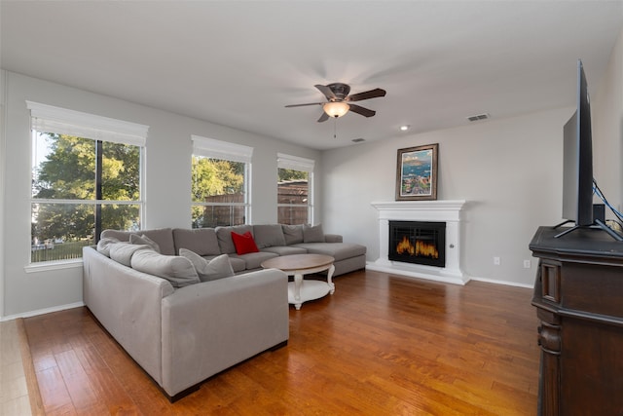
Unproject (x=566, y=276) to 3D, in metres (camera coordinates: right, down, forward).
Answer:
(0.93, 0.25, 1.05)

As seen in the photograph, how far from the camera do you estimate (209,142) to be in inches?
185

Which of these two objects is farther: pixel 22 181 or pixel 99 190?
pixel 99 190

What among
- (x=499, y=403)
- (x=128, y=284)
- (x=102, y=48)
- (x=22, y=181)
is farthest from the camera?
(x=22, y=181)

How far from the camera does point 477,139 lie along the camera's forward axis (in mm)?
4660

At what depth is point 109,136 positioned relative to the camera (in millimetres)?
3676

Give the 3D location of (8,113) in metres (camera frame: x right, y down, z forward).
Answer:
(-3.16, -0.98, 3.00)

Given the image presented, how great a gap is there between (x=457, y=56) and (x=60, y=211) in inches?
180

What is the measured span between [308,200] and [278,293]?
4.42m

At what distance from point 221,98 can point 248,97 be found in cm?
36

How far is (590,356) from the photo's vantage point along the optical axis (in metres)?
1.05

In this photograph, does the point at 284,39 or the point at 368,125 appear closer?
the point at 284,39

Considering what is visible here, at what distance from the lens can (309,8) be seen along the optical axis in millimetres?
2010

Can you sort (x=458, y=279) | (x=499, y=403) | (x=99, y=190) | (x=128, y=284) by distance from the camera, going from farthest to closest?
(x=458, y=279) → (x=99, y=190) → (x=128, y=284) → (x=499, y=403)

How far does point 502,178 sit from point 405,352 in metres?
3.42

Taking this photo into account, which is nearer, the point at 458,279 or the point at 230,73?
the point at 230,73

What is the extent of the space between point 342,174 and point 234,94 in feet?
11.3

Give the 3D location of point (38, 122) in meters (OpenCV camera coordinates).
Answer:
(-3.00, -0.94, 3.16)

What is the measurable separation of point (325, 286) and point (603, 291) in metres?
3.15

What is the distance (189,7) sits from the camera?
2.01 m

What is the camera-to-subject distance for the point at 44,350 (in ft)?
7.83

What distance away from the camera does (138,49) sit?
8.32 feet

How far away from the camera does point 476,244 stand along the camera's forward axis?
467cm
